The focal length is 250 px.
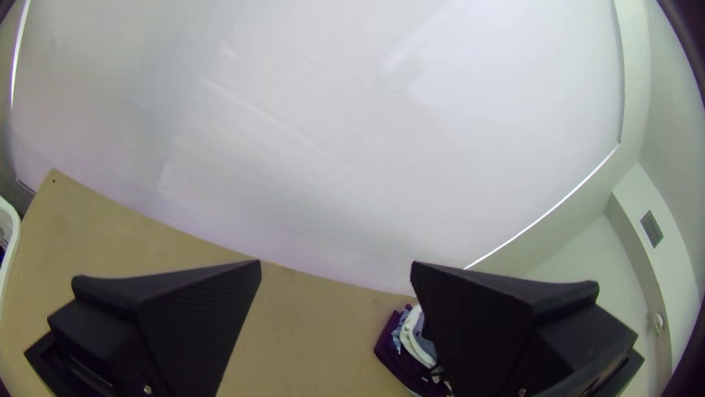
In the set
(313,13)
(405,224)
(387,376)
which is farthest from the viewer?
(405,224)

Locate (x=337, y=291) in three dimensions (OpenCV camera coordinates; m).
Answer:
(0.007, 0.234, 0.645)

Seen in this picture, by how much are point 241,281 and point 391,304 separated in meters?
0.78

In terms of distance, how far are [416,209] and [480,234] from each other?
409 millimetres

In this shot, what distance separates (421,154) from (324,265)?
0.49 m

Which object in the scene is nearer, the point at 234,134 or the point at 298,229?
the point at 234,134

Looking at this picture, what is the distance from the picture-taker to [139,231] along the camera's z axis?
36.0 centimetres

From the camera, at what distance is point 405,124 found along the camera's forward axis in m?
0.48

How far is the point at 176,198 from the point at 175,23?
0.40 metres

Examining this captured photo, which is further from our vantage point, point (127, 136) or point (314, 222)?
point (314, 222)

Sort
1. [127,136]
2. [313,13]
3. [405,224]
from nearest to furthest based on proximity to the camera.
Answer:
[313,13]
[127,136]
[405,224]

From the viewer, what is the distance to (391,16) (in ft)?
1.05

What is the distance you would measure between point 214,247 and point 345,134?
348 mm

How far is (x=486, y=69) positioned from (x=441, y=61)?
0.377 ft

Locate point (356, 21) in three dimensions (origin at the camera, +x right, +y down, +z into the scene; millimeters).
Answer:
(34, -284, 322)

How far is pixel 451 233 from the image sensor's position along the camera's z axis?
82.0 centimetres

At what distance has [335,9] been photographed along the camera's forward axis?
0.996 ft

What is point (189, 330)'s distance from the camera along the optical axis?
0.05 m

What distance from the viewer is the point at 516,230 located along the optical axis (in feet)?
3.05

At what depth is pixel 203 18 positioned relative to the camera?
0.27m

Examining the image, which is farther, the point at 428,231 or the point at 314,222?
the point at 428,231

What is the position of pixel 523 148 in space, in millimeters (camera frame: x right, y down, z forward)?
(551, -158, 575)

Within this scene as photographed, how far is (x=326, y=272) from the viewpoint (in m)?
0.86
